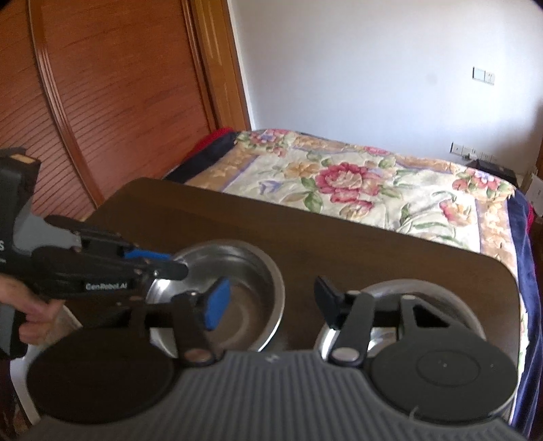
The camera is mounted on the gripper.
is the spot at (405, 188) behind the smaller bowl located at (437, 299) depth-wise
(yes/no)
Yes
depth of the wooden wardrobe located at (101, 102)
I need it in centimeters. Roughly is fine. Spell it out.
Sixty-seven centimetres
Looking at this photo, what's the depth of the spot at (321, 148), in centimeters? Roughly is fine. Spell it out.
One hundred eighteen centimetres
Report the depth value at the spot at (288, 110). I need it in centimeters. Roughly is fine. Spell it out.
Two hundred one centimetres
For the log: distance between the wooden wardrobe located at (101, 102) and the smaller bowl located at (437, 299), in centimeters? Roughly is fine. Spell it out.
One hundred three centimetres
